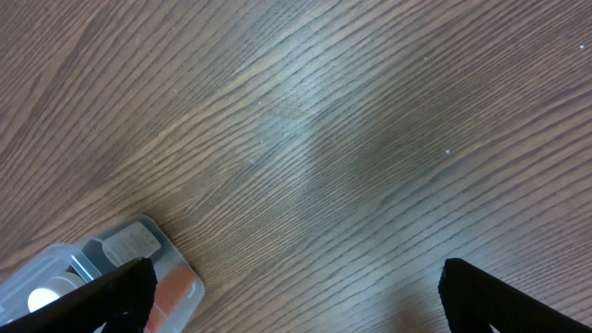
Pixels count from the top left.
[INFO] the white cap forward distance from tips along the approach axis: 9 cm.
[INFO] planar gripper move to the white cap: 17 cm left, 10 cm down.
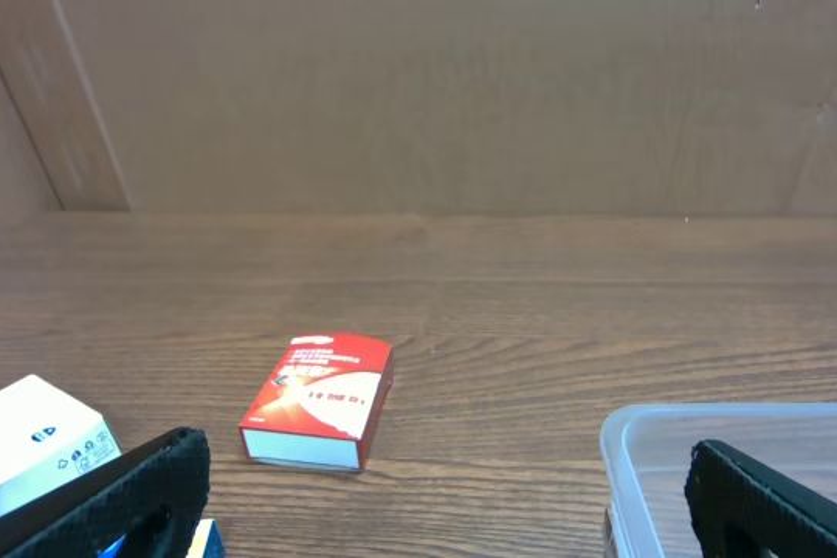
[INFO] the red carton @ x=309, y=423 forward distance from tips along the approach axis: 15 cm.
